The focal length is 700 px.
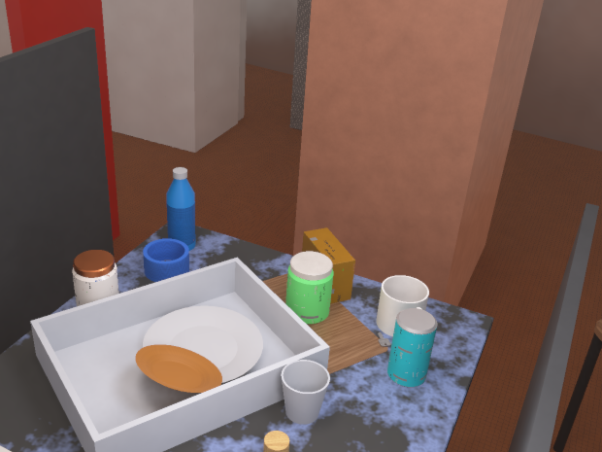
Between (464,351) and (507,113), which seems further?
(507,113)

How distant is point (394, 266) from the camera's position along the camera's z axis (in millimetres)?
2217

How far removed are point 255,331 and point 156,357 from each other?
0.193m

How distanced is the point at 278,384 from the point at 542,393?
44.2cm

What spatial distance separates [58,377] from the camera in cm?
105.5

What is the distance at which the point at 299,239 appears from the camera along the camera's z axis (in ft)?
7.628

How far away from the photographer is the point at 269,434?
3.372 feet

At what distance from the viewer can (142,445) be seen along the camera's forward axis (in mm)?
1002

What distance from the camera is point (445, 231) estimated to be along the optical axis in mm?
2088

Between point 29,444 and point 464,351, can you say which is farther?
point 464,351

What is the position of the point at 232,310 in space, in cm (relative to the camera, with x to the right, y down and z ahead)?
(-12.8, 15.7, 130.4)

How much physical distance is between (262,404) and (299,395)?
3.60 inches

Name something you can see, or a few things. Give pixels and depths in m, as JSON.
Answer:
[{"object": "bottle", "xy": [181, 209], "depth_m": 1.439}, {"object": "jar", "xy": [310, 286], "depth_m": 1.262}, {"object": "plate", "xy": [178, 368], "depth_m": 1.145}]

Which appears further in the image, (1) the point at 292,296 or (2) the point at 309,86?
(2) the point at 309,86

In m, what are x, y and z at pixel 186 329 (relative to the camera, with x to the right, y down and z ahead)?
(-0.207, 0.187, 1.267)

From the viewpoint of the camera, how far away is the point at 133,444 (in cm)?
99.1

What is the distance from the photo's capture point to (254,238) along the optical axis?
9.717 feet

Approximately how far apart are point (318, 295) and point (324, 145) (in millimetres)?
926
